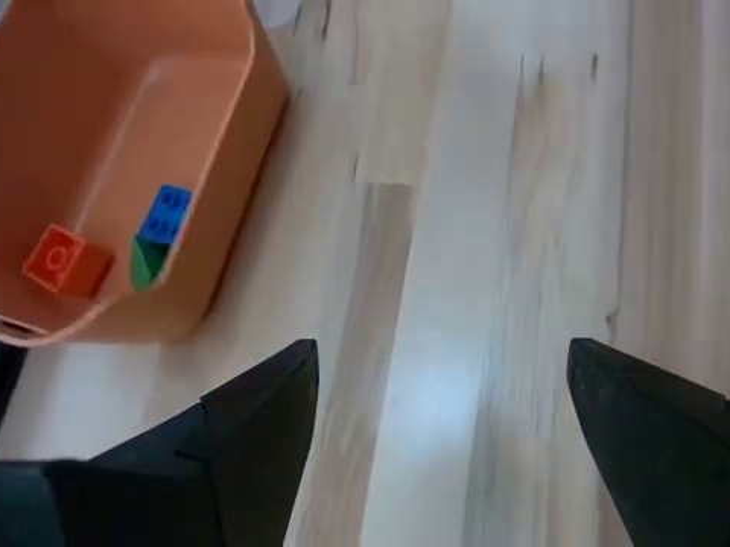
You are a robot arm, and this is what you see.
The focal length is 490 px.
Query: If you compare how far the orange block at [66, 265] and the green block at [151, 252] are from the gripper's fingertips, which one is closer?
A. the orange block B. the green block
Result: B. the green block
Query: Choose right or left: where are the gripper jaws relative to the blue block at [165, 219] in the photo?
A. right B. left
Result: A. right
